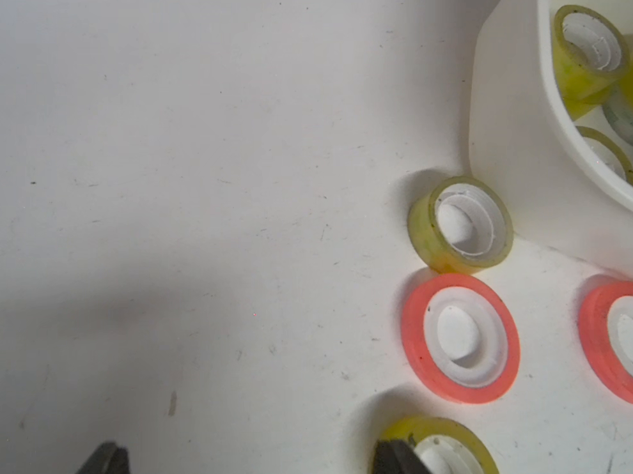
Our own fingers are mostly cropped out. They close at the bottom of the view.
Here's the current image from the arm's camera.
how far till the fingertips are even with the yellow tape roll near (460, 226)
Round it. 0.12m
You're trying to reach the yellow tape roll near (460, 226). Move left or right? right
